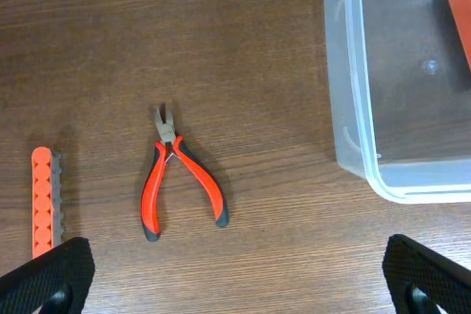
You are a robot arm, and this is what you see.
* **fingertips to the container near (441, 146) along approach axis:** 16.1 cm.
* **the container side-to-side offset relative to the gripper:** 17.0 cm right.
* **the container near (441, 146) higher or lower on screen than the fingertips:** Higher.
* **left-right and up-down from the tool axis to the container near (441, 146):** 17.0 cm right; 4.4 cm down.
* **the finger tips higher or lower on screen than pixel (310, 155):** Lower.
